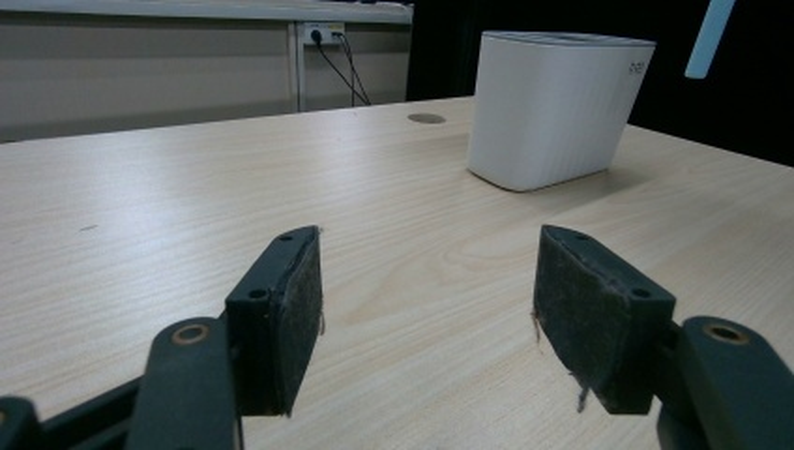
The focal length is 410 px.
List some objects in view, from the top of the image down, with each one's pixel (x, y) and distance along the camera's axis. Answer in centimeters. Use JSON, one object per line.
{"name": "white power outlet", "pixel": [326, 30], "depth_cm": 149.0}
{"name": "light blue strip", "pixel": [701, 42], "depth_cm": 26.3}

